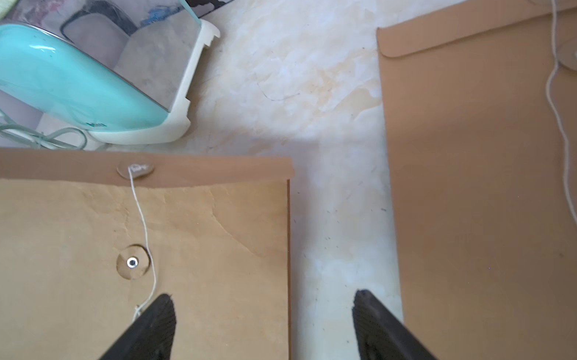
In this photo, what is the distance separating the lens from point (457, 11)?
236 mm

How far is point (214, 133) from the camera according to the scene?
1.029 ft

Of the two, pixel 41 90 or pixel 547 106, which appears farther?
pixel 41 90

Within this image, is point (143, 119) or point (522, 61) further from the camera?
point (143, 119)

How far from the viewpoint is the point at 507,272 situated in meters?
0.17

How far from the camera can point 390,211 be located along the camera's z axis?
8.16 inches

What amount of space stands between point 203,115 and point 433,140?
27.3cm

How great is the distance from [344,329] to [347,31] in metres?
0.28

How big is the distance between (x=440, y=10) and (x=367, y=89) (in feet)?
0.32

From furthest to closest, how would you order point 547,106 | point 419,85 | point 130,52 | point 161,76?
point 161,76, point 130,52, point 419,85, point 547,106

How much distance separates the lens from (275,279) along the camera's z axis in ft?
0.70

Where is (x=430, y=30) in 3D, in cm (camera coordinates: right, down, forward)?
(13.2, -13.2, 24.1)

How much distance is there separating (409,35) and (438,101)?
7.6cm

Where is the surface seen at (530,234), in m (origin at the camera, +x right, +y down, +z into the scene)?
(0.148, 0.031, 0.172)

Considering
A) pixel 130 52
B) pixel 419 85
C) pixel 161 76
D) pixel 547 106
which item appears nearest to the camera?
pixel 547 106

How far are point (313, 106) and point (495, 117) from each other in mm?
147

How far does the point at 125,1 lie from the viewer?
242 mm

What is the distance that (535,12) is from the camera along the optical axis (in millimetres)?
211

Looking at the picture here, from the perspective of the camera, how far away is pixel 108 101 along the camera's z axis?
265 millimetres

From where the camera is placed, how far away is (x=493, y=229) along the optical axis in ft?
0.59

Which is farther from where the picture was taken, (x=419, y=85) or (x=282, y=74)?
(x=282, y=74)

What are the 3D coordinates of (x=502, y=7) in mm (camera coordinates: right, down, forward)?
(179, -137, 222)

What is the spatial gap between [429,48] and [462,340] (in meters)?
0.21
